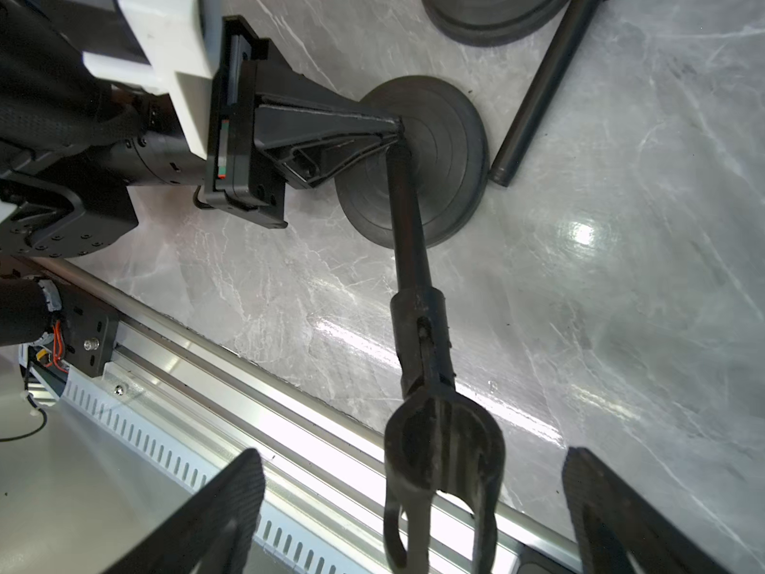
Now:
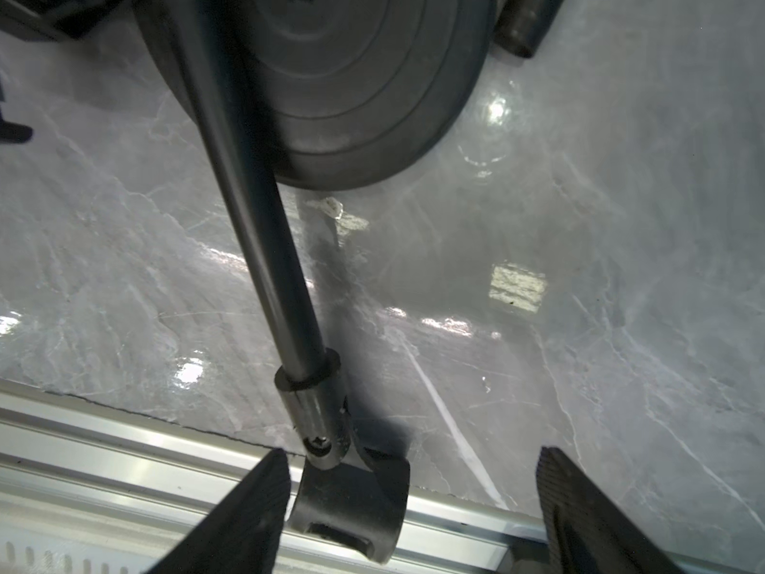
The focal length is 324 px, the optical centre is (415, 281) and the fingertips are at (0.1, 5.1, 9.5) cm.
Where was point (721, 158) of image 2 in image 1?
[638, 237]
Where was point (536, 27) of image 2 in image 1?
[506, 173]
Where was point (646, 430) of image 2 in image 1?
[626, 445]
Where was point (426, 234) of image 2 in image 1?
[454, 277]
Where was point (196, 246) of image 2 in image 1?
[334, 279]
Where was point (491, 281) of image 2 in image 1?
[494, 310]
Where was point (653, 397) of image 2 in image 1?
[626, 413]
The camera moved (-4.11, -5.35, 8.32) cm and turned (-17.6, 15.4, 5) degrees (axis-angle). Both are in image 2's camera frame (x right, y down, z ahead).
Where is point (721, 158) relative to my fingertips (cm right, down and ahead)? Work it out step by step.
Same point in image 1: (638, 237)
Lens distortion: small
Without the rotation = (638, 237) rotated by (17.6, -15.4, -5) degrees = (533, 126)
Shift in x = 533 - 721 = -188 px
Pixels from centre = 533 - 415 = 118 px
Depth = (focal length · move right - pixels from centre · move ahead) / shift = (324 · (-4.11) - 118 · 8.32) / (-188) = (-1331.64 - 981.76) / (-188) = -2313.4 / (-188) = 12.3 cm
Right of the camera ≈ 11.6 cm
Down from the camera ≈ -4.4 cm
Offset = (right, down, depth) - fingertips = (11.6, -4.4, 12.3) - (0.1, 5.1, 9.5) = (11.5, -9.5, 2.8) cm
Between the fingers? no
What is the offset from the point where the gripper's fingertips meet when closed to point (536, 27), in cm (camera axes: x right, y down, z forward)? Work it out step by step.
Same point in image 1: (506, 173)
Lens distortion: small
Without the rotation = (506, 173) rotated by (17.6, -15.4, -5) degrees = (408, 47)
Shift in x = 408 - 536 = -128 px
Pixels from centre = 408 - 415 = -7 px
Depth = (focal length · move right - pixels from centre · move ahead) / shift = (324 · (-4.11) - (-7) · 8.32) / (-128) = (-1331.64 - (-58.24)) / (-128) = -1273.4 / (-128) = 9.9 cm
Right of the camera ≈ 3.7 cm
Down from the camera ≈ -7.3 cm
Offset = (right, down, depth) - fingertips = (3.7, -7.3, 9.9) - (0.1, 5.1, 9.5) = (3.6, -12.4, 0.4) cm
Between the fingers? no
